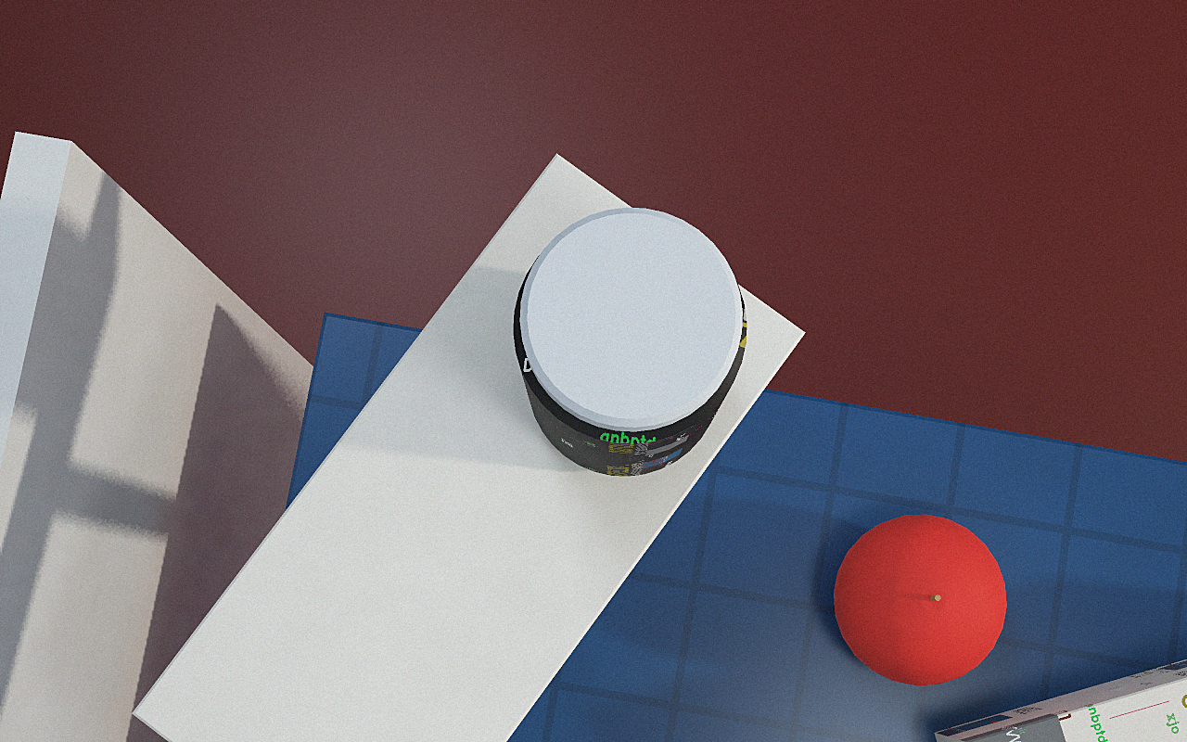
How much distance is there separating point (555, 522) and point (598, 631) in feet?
0.825

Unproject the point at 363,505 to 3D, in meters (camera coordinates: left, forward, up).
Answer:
(0.076, 0.632, -0.045)

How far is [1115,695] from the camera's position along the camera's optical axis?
0.807 m

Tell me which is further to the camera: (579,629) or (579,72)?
(579,72)

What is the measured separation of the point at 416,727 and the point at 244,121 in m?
1.048

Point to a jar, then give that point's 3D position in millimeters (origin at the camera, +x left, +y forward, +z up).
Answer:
(629, 339), at (-9, 501, 8)

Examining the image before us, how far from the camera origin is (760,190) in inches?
62.30

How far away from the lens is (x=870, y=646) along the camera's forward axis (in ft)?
2.685

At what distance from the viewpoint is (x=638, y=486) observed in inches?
24.93

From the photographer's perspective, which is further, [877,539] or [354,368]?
[354,368]

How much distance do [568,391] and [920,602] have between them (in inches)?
13.84

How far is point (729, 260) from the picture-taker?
1574mm

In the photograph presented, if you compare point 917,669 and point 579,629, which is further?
point 917,669

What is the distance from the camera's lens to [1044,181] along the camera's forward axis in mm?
1583

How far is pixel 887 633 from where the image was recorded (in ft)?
2.658

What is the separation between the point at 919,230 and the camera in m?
1.578

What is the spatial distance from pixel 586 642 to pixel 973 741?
7.20 inches

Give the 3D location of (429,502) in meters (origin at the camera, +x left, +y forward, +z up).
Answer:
(0.055, 0.633, -0.044)
